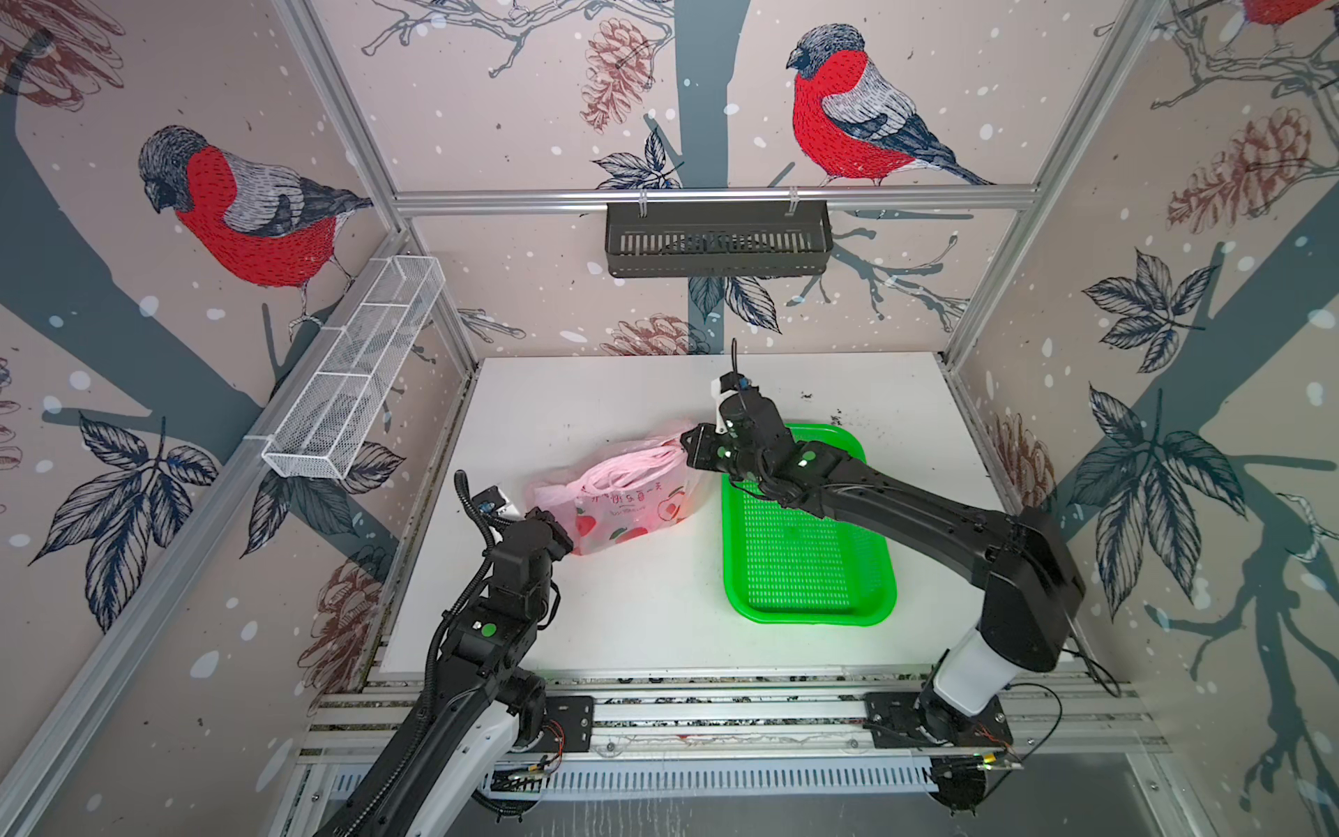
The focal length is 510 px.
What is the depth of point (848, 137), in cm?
91.7
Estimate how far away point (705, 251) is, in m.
1.096
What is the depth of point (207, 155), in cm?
62.4
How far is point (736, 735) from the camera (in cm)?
73.5
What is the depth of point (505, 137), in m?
0.906
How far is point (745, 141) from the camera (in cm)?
92.1
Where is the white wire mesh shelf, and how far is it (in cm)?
(349, 372), 79.4 cm
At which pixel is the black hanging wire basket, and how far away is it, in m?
(665, 240), 1.103 m
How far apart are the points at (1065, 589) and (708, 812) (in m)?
0.537
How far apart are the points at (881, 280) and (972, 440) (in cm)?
40.3
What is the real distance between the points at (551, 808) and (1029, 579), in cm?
66.6
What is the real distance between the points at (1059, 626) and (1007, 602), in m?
0.061
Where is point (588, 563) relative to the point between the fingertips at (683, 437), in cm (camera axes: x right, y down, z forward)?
-17.0, 22.9, 7.9
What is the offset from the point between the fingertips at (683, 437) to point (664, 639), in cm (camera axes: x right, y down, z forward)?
-3.2, 32.9, 0.4
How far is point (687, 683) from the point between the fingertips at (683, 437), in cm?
38.9
